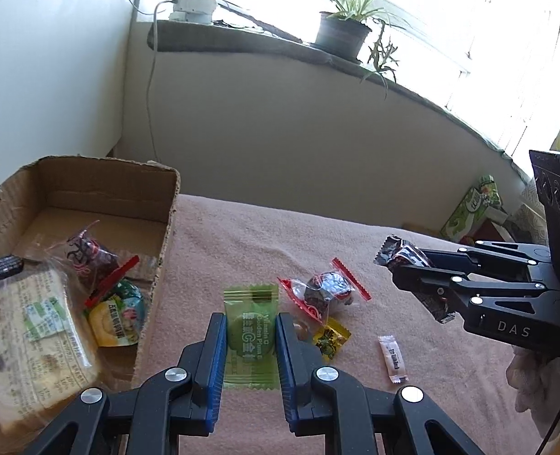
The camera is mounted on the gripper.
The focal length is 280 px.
is the potted plant at pixel (343, 29) closer than 23 cm to the camera
Return a boolean. Answer: false
Along the viewing direction, how far away is the small yellow candy at pixel (332, 338)? Tell me briefly. Answer: Maybe 21.1 cm.
What's the distance from my viewpoint to the wrapped sandwich at pixel (29, 347)? Tell me briefly. Answer: Around 10.1 cm.
Straight-line distance, the potted plant at pixel (343, 29) to the green snack packet at pixel (250, 334)? Tell me briefly. Answer: Estimated: 72.0 cm.
Compute the depth of the small white sachet at pixel (392, 359) in camera coordinates. Tell me briefly. Answer: About 21.7 cm from the camera.
With the surface at (315, 324) as zero, what's the depth of the surface at (478, 174)? Tell me briefly. Answer: Looks like 63.9 cm.
